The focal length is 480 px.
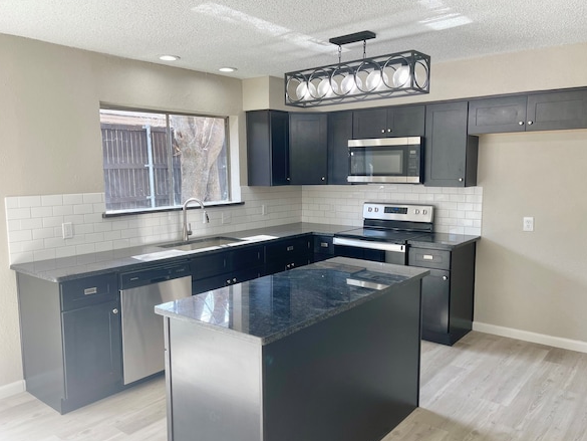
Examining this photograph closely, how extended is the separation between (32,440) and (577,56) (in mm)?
4432

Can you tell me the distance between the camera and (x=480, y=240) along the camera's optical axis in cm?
441

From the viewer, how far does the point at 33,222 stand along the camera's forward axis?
3.28 m

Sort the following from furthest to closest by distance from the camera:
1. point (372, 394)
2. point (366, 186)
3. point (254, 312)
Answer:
point (366, 186), point (372, 394), point (254, 312)

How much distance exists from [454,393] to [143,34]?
3.15 metres

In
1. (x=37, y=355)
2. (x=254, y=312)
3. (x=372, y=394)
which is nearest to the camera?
(x=254, y=312)

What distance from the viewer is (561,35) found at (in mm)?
3352

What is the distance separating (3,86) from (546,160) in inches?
162

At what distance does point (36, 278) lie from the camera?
3040 millimetres

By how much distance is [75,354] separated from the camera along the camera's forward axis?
2974 mm

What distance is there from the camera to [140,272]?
3295 mm

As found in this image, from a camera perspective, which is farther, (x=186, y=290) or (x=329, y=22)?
(x=186, y=290)

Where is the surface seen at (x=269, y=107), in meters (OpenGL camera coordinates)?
(-0.24, 1.10, -4.72)

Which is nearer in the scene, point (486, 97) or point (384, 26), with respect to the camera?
point (384, 26)

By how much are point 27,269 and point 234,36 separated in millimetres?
2045

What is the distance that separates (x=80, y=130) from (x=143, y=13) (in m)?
1.21

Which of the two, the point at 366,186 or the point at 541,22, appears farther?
the point at 366,186

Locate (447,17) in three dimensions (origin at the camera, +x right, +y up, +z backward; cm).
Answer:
(92, 121, -289)

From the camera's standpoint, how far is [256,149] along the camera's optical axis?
487 centimetres

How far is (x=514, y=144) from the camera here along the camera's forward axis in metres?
4.15

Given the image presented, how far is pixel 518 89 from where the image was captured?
3852 mm

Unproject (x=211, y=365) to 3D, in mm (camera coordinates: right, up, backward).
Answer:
(-357, -627, -2075)

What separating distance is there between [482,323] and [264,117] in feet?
9.37
